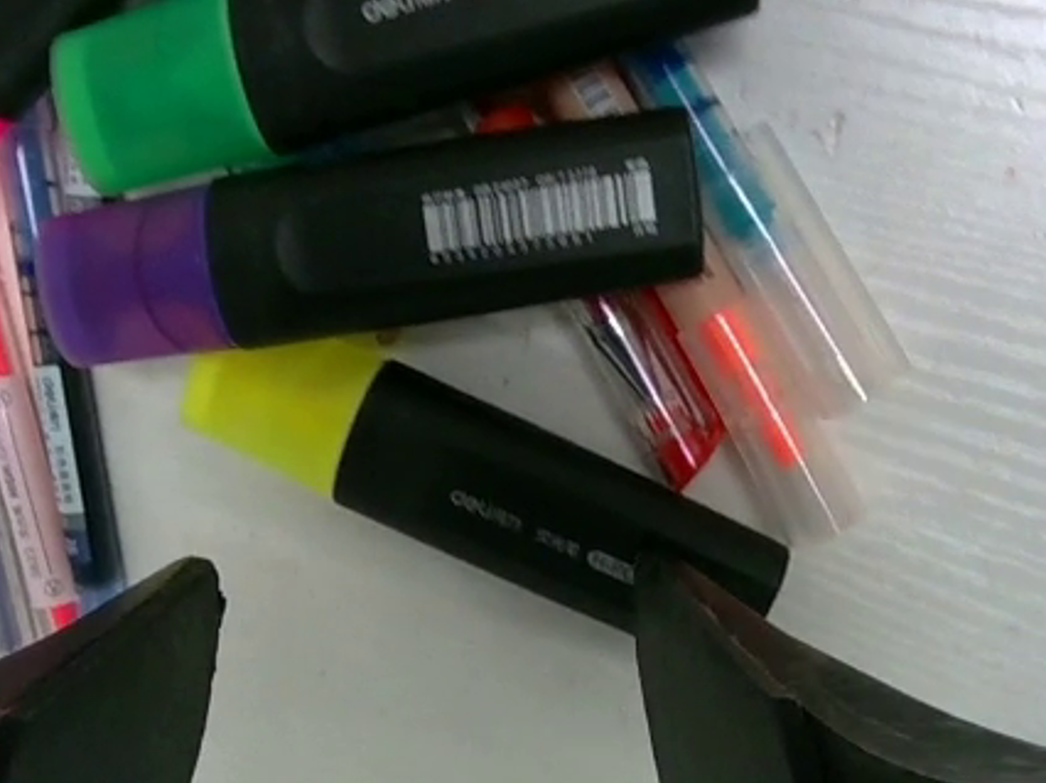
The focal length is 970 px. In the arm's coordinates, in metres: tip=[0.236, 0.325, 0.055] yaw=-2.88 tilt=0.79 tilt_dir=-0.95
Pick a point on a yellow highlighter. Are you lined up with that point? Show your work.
Yellow highlighter: pixel (504, 492)
Going straight down, the gripper lands at: (455, 553)
Gap right in the image ≈ 0.009 m
Gap up in the image ≈ 0.010 m
Image right, in the arm's axes = (cos(yaw), sin(yaw)) = (cos(-2.88), sin(-2.88)) = (-0.966, -0.259)
Image up, in the arm's axes = (-sin(yaw), cos(yaw)) = (0.259, -0.966)
Move = gap right × image right + gap up × image up = 0.009 × (-0.966, -0.259) + 0.010 × (0.259, -0.966) = (-0.006, -0.012) m
Goal = tip + move = (0.236, 0.325) + (-0.006, -0.012) = (0.230, 0.313) m
Distance to move = √((-0.006)² + (-0.012)²) = 0.013 m
Lined up (within 0.02 m)? 0.013 < 0.02, so yes
